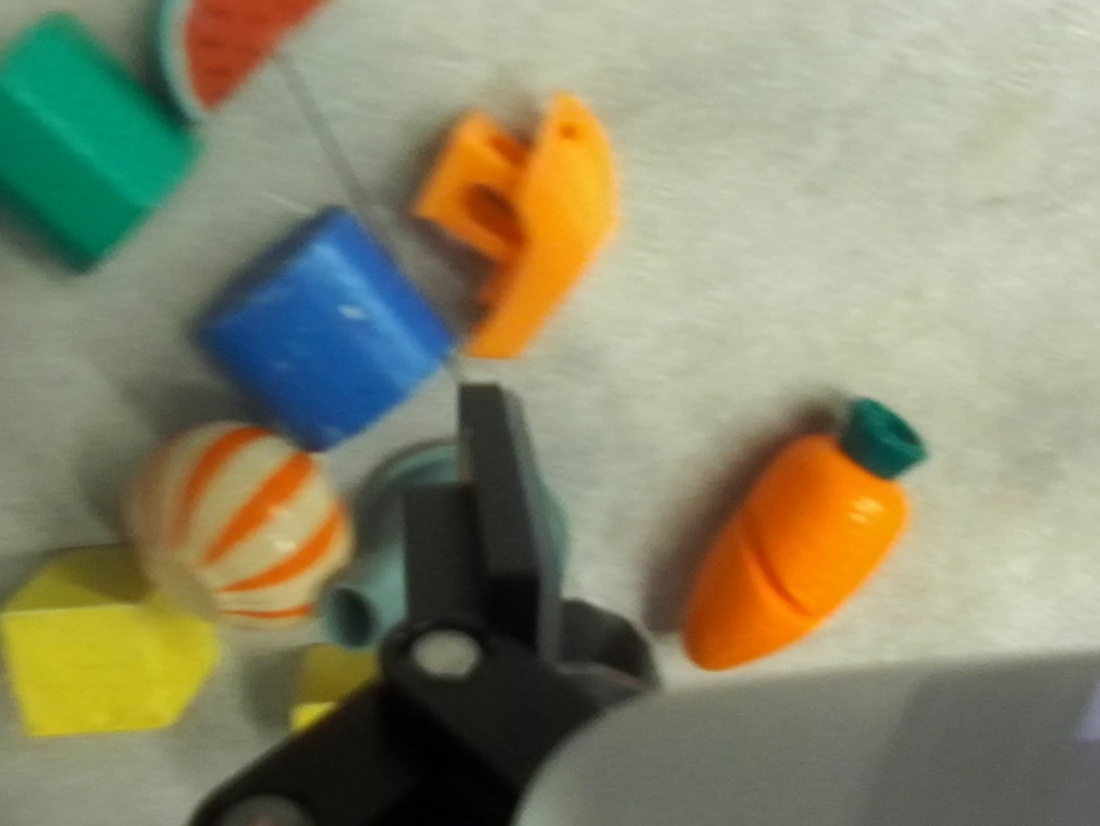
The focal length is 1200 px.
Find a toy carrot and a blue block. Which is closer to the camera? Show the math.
Toy carrot: pixel (795, 550), depth ~ 28.5 cm
Blue block: pixel (328, 328), depth ~ 25.9 cm
Depths: 25.9 < 28.5
Answer: blue block
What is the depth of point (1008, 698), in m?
0.080
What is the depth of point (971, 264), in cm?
28.4
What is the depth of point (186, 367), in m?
0.296
